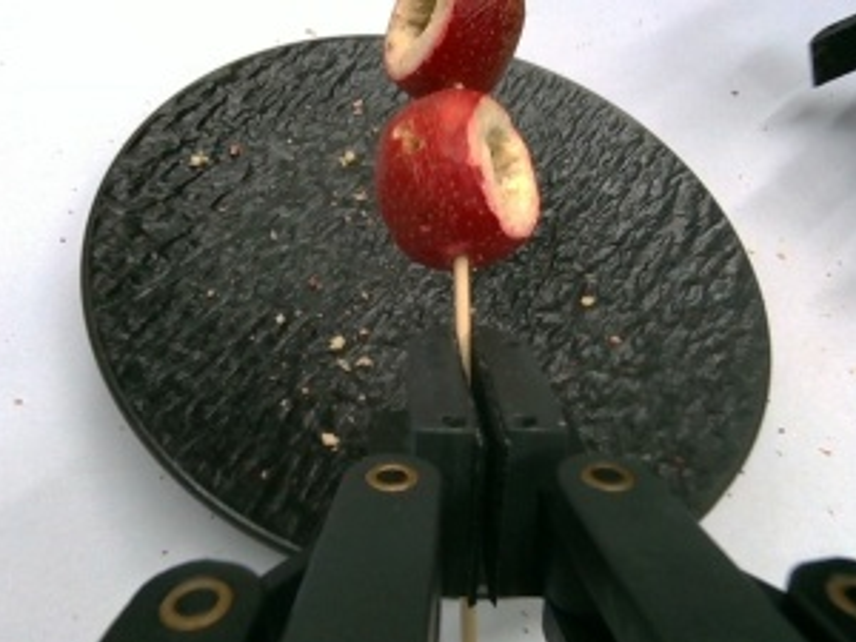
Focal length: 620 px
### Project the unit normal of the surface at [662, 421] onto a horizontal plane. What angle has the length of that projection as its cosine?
Around 74°.

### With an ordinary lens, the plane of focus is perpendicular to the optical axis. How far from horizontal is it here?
Around 36°.

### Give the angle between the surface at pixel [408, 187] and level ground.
Around 64°.

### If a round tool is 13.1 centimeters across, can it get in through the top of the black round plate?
Yes.

